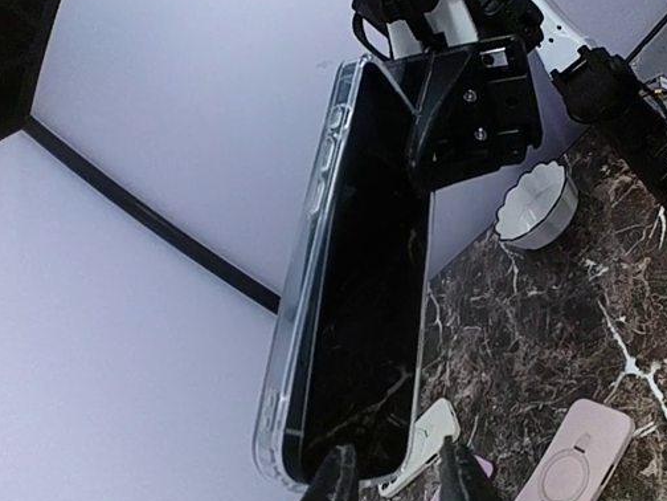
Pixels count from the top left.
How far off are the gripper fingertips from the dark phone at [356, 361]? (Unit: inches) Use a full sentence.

Measured at the fingertips, my distance to the dark phone at [356, 361] is 1.6 inches.

